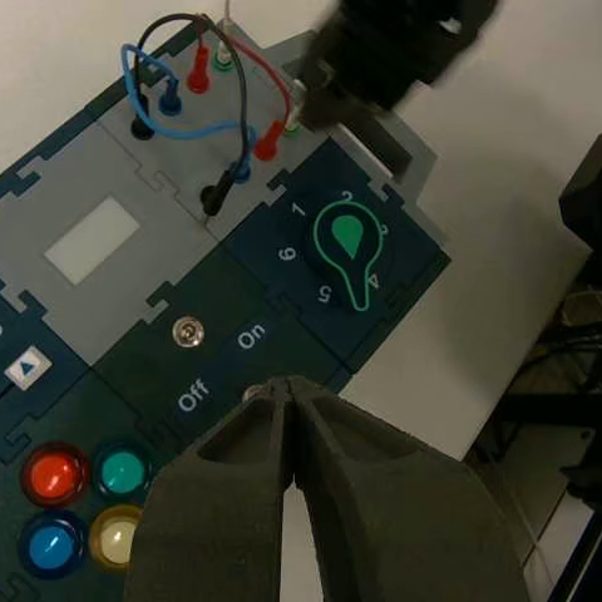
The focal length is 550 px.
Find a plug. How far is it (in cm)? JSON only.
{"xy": [197, 80], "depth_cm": 32.3}
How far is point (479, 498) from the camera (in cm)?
7.7
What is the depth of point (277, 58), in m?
0.342
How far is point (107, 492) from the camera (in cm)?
27.6
